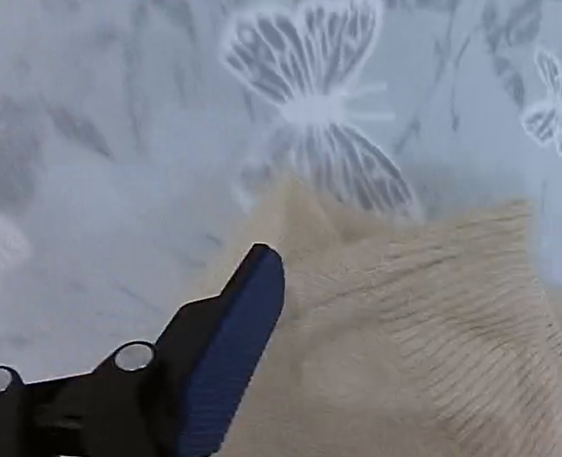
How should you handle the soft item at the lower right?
Pinch a fold gently; avoid snagging it.

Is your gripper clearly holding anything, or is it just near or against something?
Not clearly holding; near or against beige ribbed fabric.

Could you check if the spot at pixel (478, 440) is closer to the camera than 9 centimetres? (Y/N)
N

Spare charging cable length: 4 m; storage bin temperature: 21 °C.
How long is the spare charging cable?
The spare charging cable is 4 m long.

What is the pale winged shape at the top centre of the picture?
It is a white butterfly printed on the bluish-grey patterned surface.

